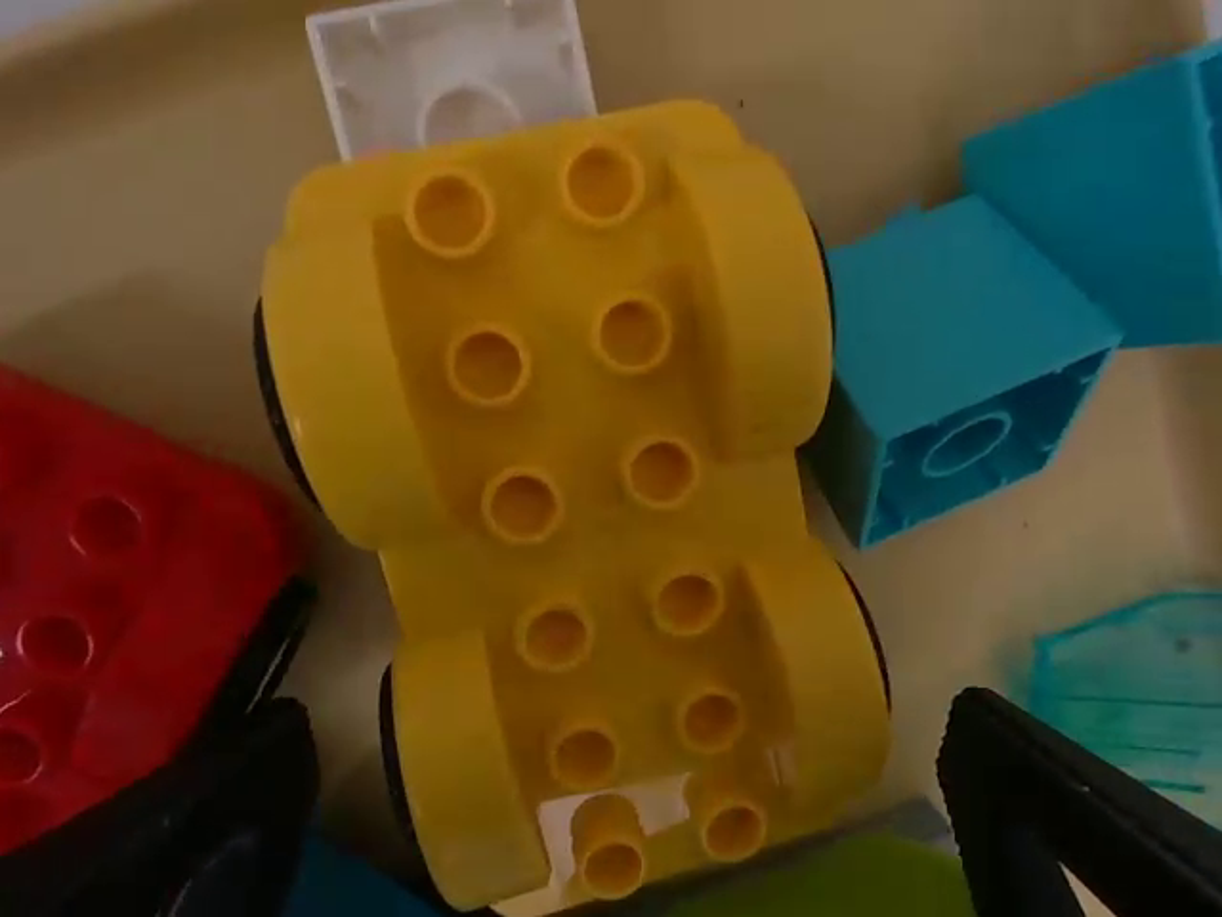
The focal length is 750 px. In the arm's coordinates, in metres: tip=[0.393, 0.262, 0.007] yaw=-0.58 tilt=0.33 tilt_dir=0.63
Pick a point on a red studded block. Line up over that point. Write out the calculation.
Red studded block: pixel (115, 593)
Spot straight below the gripper: (631, 736)
Offset right in the image ~ -0.063 m
Offset up in the image ~ 0.019 m
Image right, in the arm's axes = (cos(yaw), sin(yaw)) = (cos(-0.58), sin(-0.58)) = (0.836, -0.548)
Image up, in the arm's axes = (-sin(yaw), cos(yaw)) = (0.548, 0.836)
Move = offset right * image right + offset up * image up = -0.063 * (0.836, -0.548) + 0.019 * (0.548, 0.836) = (-0.042, 0.050) m
Target = tip + move = (0.393, 0.262) + (-0.042, 0.050) = (0.351, 0.312) m
Distance to move = sqrt((-0.042)**2 + 0.050**2) = 0.065 m
Already lined up (within 0.02 m)? 0.065 >= 0.02, so no
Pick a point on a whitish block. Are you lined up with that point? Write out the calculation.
Whitish block: pixel (449, 75)
Spot straight below the gripper: (631, 736)
Offset right in the image ~ -0.021 m
Offset up in the image ~ 0.082 m
Image right, in the arm's axes = (cos(yaw), sin(yaw)) = (cos(-0.58), sin(-0.58)) = (0.836, -0.548)
Image up, in the arm's axes = (-sin(yaw), cos(yaw)) = (0.548, 0.836)
Move = offset right * image right + offset up * image up = -0.021 * (0.836, -0.548) + 0.082 * (0.548, 0.836) = (0.027, 0.080) m
Target = tip + move = (0.393, 0.262) + (0.027, 0.080) = (0.420, 0.342) m
Distance to move = sqrt(0.027**2 + 0.080**2) = 0.084 m
Lined up (within 0.02 m)? 0.084 >= 0.02, so no
